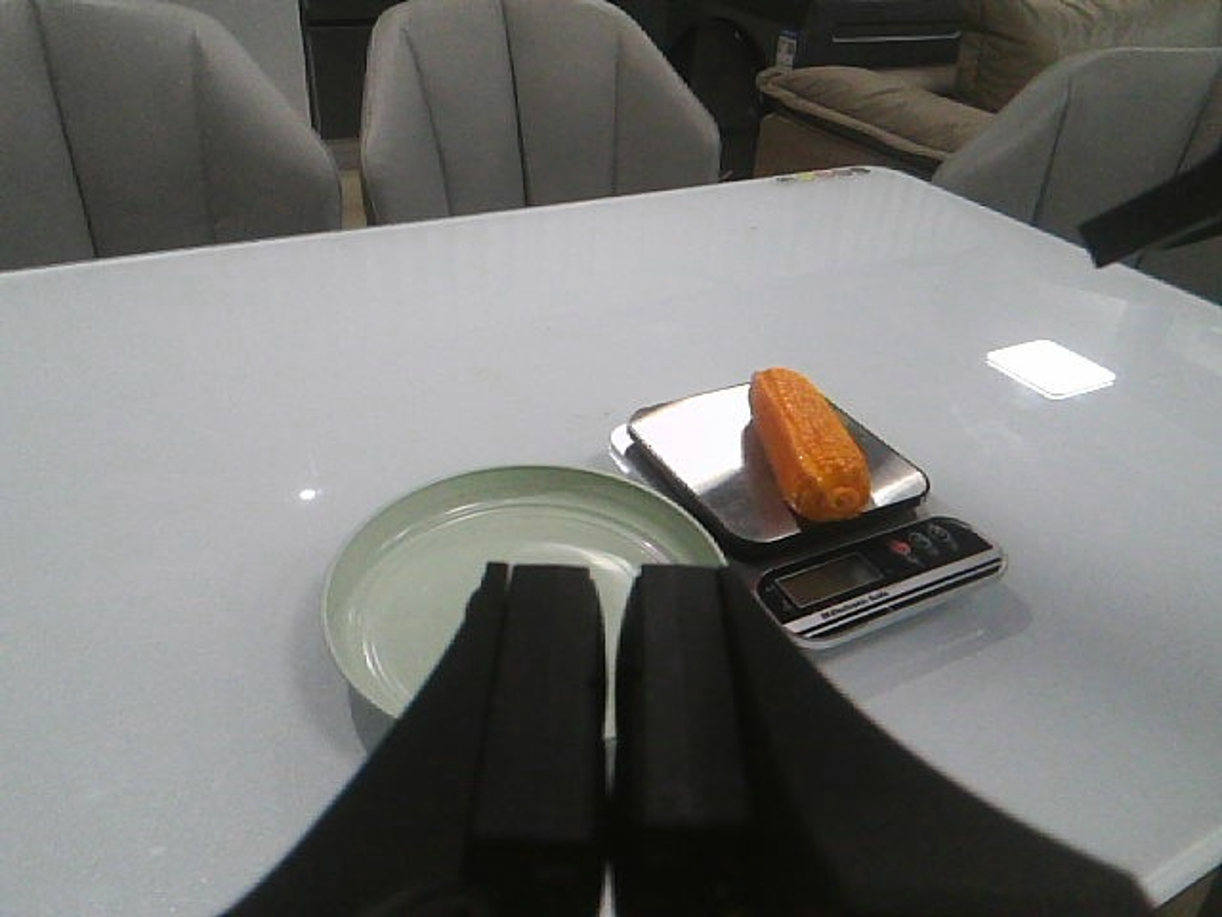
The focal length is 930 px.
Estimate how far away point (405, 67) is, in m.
1.148
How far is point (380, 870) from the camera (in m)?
0.065
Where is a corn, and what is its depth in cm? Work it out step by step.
Position in the image: (808, 442)
Opposite edges: (765, 462), (846, 427)
Size in the image = √((846 - 765)² + (462 - 427)²) = 88 px
Real size ≈ 4.7 cm
Depth = focal length × real size / size in the image = 930 × 4.7 / 88 = 49.7 cm
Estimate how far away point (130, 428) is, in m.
0.603
